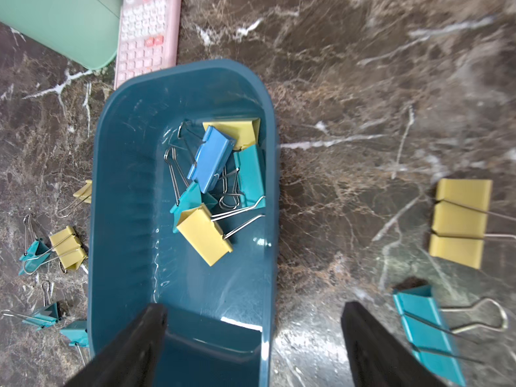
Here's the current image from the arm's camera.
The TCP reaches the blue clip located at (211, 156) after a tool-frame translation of 36 millimeters to the left, 24 millimeters up and 131 millimeters forward.
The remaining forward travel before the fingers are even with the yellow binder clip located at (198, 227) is 99 millimeters.
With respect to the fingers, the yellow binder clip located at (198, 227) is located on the left.
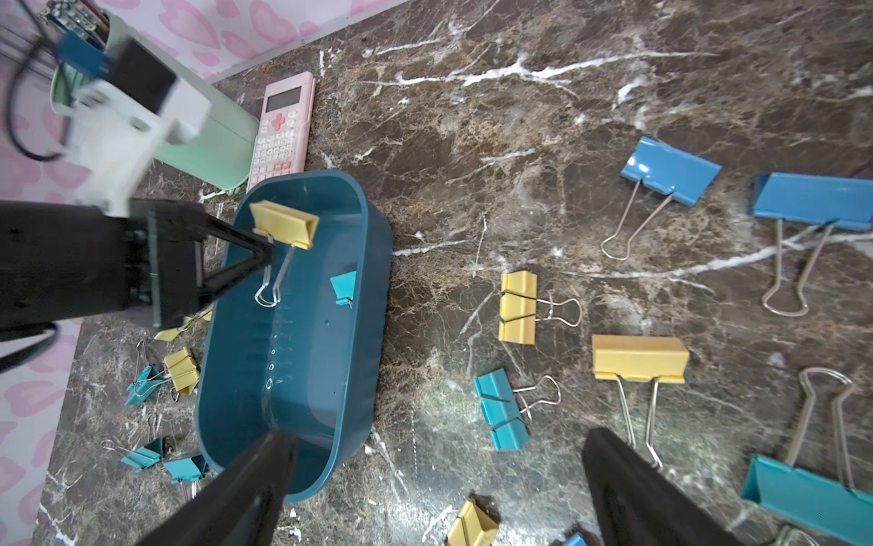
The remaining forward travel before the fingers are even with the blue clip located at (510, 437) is 83 millimeters.
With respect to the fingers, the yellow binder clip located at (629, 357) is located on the right.
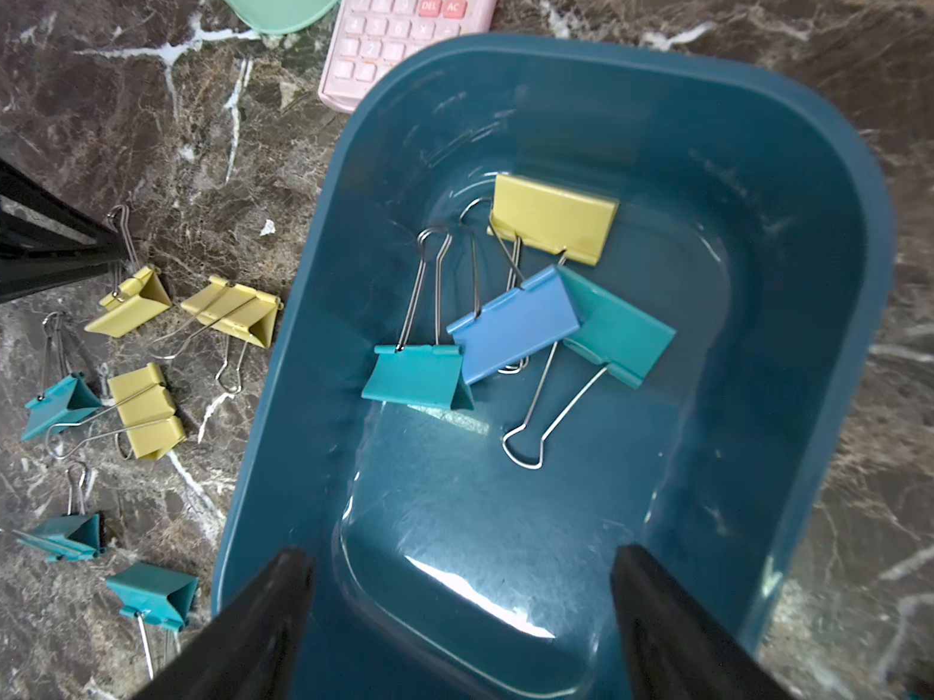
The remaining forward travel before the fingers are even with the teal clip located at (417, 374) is 90 millimeters.
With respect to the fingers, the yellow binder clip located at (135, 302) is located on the left.
